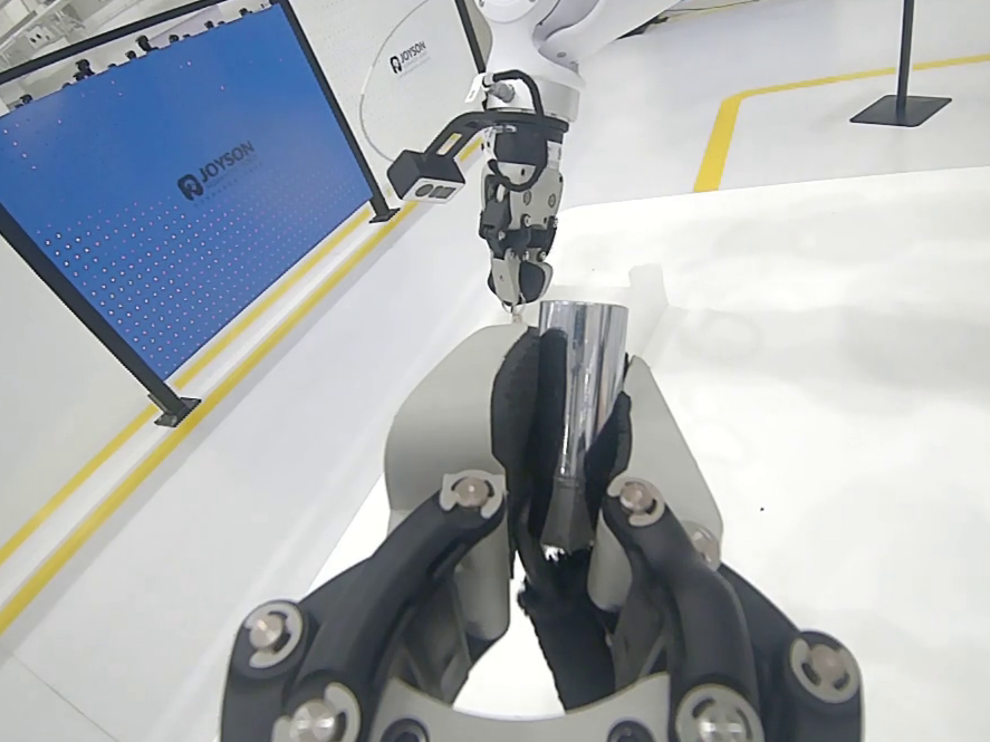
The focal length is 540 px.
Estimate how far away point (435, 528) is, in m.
0.09
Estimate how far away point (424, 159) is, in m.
0.46
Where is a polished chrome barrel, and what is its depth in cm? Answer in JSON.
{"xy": [583, 335], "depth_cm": 11.1}
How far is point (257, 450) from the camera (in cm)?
165.1
